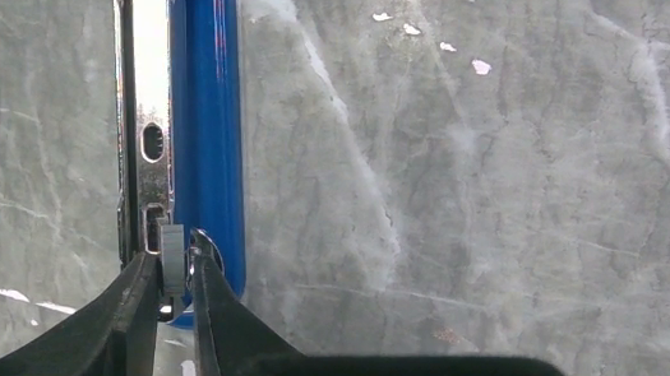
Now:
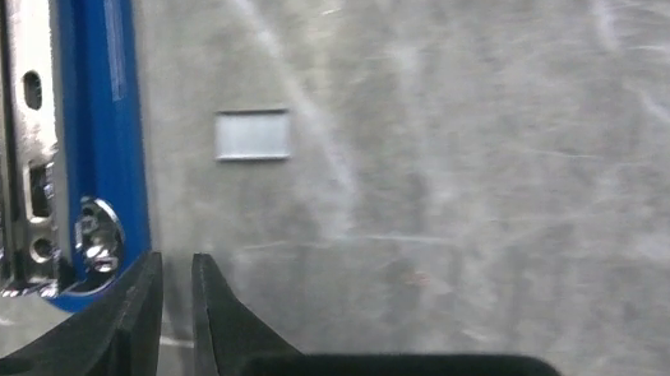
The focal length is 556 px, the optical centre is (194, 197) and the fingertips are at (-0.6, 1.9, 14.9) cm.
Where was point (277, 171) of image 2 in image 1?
[332, 224]
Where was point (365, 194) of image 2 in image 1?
[410, 255]
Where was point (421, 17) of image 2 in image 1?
[485, 104]
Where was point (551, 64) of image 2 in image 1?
[604, 163]
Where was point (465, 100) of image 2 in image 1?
[515, 185]
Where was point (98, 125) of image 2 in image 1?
[201, 168]
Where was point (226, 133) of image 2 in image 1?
[290, 184]
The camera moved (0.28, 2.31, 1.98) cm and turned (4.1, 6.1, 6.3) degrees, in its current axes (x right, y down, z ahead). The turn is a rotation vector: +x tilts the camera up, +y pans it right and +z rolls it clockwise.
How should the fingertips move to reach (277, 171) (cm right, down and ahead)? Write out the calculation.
Match in image 1: (332, 224)
Lens distortion: small
Without the rotation = (332, 224) rotated by (-4.1, -6.1, -6.3) degrees = (275, 251)
Disparity in y = 251 - 171 = 80 px
Pixels from centre = 251 - 197 = 54 px
Depth = (focal length · move down - pixels from centre · move ahead) / disparity = (556 · 2.31 - 54 · 1.98) / 80 = (1284.36 - 106.92) / 80 = 1177.44 / 80 = 14.7 cm
Right of the camera = (x - centre x) · depth / focal length = (277 - 194) · 14.7 / 556 = 2.2 cm
Down from the camera = (y - centre y) · depth / focal length = (171 - 197) · 14.7 / 556 = -0.7 cm
Offset = (right, down, depth) - fingertips = (2.2, -0.7, 14.7) - (-0.6, 1.9, 14.9) = (2.8, -2.6, -0.2) cm
Would the fingertips close on that exact spot? no
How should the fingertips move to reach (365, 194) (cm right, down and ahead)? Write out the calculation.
Match in image 1: (410, 255)
Lens distortion: small
Without the rotation = (410, 255) rotated by (-4.1, -6.1, -6.3) degrees = (353, 272)
Disparity in y = 272 - 194 = 78 px
Pixels from centre = 272 - 197 = 75 px
Depth = (focal length · move down - pixels from centre · move ahead) / disparity = (556 · 2.31 - 75 · 1.98) / 78 = (1284.36 - 148.5) / 78 = 1135.86 / 78 = 14.6 cm
Right of the camera = (x - centre x) · depth / focal length = (365 - 194) · 14.6 / 556 = 4.5 cm
Down from the camera = (y - centre y) · depth / focal length = (194 - 197) · 14.6 / 556 = -0.1 cm
Offset = (right, down, depth) - fingertips = (4.5, -0.1, 14.6) - (-0.6, 1.9, 14.9) = (5.1, -2.0, -0.3) cm
Would the fingertips close on that exact spot? no
